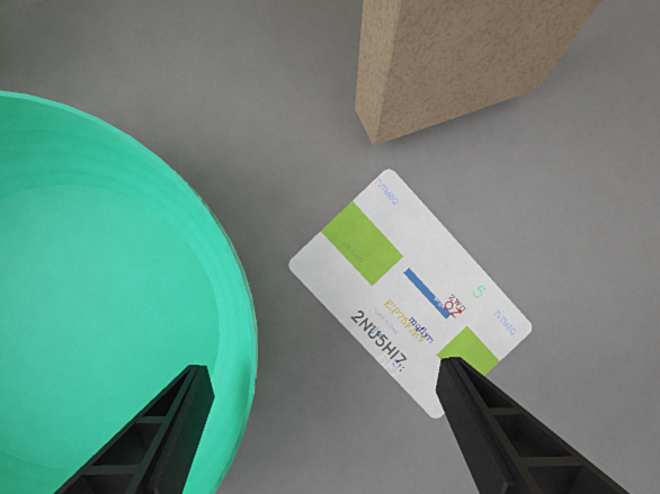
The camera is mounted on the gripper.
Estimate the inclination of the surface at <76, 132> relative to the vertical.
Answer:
20°
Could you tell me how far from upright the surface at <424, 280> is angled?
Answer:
90°
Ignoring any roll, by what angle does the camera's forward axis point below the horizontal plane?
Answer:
84°
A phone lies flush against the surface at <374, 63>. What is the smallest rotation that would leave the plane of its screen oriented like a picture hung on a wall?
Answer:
0°
